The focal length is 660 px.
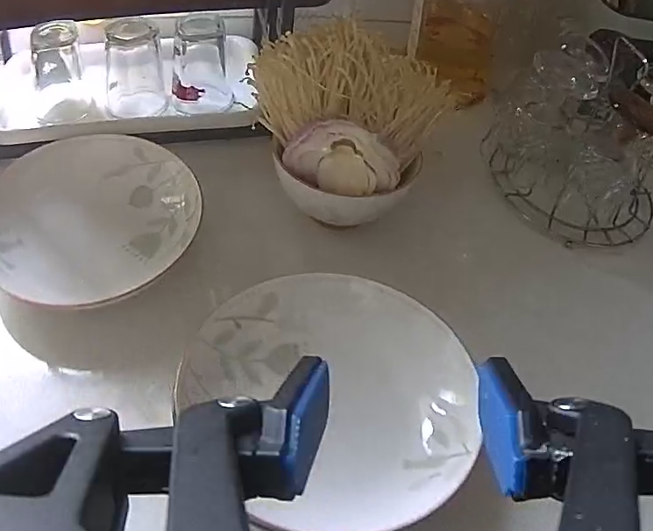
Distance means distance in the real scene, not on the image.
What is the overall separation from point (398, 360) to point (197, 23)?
0.36 m

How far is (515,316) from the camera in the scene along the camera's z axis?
1.614ft

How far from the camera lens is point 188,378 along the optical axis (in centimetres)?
39.0

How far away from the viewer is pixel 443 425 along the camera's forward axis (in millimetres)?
397

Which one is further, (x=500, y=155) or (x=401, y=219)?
(x=500, y=155)

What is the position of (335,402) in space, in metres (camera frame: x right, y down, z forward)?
(0.005, 0.089, 0.420)

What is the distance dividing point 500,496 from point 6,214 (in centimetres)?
41.9

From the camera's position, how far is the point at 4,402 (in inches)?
15.60

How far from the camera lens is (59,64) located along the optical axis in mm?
574

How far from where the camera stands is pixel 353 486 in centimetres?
38.0

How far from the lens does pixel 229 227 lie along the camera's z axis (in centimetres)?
52.6

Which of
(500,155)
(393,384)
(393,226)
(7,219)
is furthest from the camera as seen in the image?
(500,155)

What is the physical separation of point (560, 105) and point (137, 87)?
39.4 cm

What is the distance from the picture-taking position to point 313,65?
1.611ft

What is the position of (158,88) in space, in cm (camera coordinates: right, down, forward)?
(-16.6, -16.8, 60.7)

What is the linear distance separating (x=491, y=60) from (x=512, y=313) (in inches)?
11.66

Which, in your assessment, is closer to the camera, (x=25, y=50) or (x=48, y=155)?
(x=48, y=155)

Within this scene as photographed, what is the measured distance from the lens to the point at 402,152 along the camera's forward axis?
49.8 centimetres

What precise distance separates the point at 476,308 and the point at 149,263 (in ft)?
0.82

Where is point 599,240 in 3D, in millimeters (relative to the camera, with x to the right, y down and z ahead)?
(247, -20, 558)

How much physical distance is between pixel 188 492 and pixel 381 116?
0.45 metres

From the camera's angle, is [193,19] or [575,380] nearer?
[575,380]

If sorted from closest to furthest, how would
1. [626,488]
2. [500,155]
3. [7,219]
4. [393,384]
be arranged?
[626,488]
[393,384]
[7,219]
[500,155]
